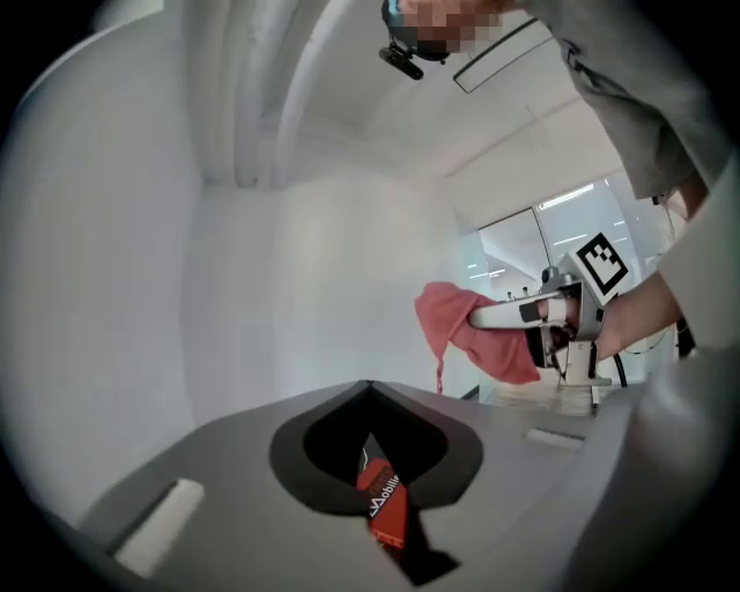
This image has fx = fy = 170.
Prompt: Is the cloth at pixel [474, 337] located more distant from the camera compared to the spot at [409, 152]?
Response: No.

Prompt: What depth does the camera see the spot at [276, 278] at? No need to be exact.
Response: About 93 centimetres.

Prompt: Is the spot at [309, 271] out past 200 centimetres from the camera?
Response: No.

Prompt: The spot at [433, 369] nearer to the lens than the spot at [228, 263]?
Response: No.

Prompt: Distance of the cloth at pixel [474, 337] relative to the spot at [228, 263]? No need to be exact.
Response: About 113 centimetres.

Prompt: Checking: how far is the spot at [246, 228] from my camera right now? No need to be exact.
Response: About 89 centimetres.

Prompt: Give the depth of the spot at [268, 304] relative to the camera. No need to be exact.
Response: About 89 centimetres.

